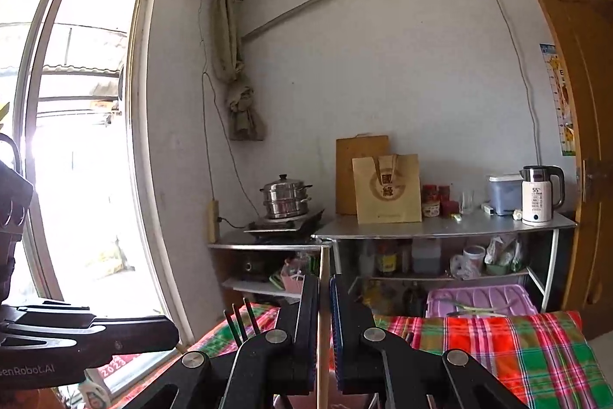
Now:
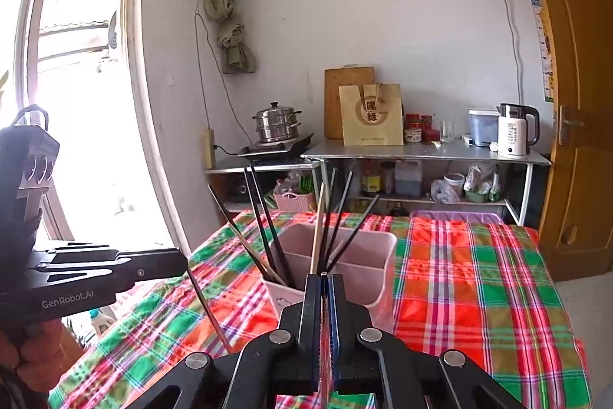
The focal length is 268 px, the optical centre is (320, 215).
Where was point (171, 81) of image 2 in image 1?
[175, 144]
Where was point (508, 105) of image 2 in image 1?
[531, 168]
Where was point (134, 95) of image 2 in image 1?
[136, 155]
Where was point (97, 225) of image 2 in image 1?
[98, 279]
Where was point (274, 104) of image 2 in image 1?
[283, 177]
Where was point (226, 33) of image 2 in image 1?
[234, 96]
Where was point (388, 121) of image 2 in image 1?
[405, 195]
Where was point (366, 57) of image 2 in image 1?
[380, 125]
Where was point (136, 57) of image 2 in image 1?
[140, 113]
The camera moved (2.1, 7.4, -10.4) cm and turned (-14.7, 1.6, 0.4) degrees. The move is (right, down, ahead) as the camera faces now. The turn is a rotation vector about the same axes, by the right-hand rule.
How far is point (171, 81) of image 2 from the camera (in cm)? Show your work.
In image 1: (175, 144)
Lens distortion: too large to triangulate
Depth: about 115.8 cm
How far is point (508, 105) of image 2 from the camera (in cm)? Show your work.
In image 1: (531, 168)
Lens distortion: too large to triangulate
Depth: about 87.0 cm
